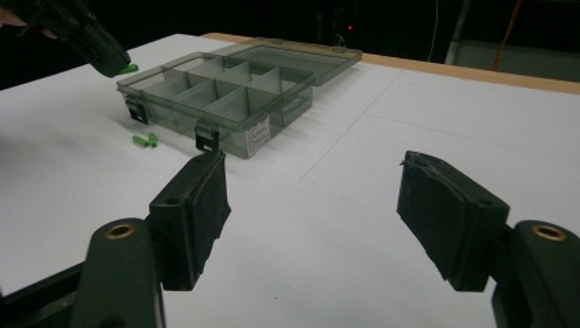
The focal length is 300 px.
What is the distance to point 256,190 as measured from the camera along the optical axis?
0.247 meters

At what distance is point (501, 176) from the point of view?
0.248 m

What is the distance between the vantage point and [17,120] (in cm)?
36.5

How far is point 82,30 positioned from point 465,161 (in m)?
0.348

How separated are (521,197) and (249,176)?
8.59 inches

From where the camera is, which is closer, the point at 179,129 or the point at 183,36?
the point at 179,129

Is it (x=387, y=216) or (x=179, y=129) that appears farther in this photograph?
(x=179, y=129)

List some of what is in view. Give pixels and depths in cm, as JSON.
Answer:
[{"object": "box", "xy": [240, 140], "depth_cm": 27.0}]

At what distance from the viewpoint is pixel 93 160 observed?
0.293 m

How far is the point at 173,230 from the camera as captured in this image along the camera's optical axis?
6.9cm

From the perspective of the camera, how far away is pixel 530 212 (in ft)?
0.711

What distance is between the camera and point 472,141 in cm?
29.0

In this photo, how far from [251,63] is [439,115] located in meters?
0.233

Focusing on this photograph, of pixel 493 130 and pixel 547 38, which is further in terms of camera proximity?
pixel 547 38

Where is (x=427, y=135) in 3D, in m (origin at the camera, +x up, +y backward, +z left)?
(0.028, -0.299, -0.140)

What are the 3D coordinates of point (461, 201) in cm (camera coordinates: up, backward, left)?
(-0.9, -7.0, -4.1)

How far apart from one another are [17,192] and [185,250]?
0.286 metres

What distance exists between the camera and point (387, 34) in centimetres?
169.3
